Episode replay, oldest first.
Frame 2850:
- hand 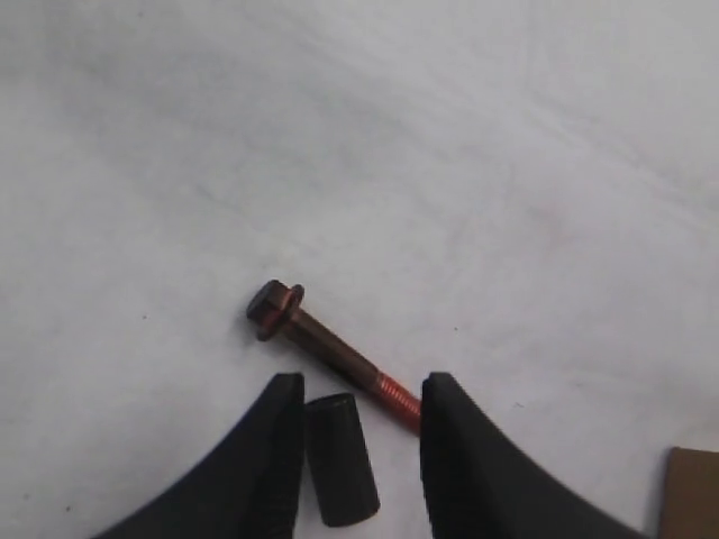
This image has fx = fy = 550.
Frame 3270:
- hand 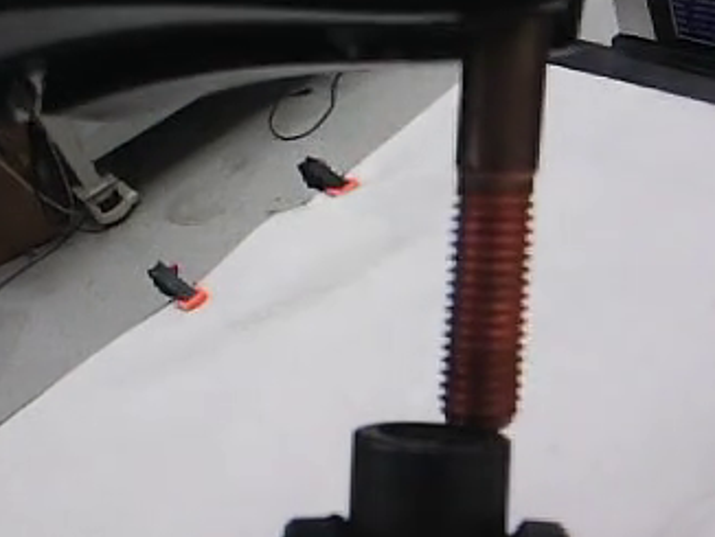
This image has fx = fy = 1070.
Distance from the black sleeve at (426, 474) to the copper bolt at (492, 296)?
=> 0.02 m.
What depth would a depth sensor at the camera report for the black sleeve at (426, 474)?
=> 0.11 m.
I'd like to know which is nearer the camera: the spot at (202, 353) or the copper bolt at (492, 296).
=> The copper bolt at (492, 296).
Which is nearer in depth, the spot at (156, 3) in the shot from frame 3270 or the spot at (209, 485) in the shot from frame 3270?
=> The spot at (156, 3) in the shot from frame 3270.
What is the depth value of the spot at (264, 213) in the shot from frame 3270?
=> 2.32 m.
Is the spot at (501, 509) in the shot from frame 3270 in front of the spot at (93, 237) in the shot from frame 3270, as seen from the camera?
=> Yes.
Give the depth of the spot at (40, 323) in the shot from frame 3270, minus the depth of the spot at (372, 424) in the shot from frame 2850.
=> 2.13 m.
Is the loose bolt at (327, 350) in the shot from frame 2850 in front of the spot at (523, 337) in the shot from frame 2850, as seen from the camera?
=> Yes.
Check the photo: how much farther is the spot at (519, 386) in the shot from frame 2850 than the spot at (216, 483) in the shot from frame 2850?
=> 0.13 m.
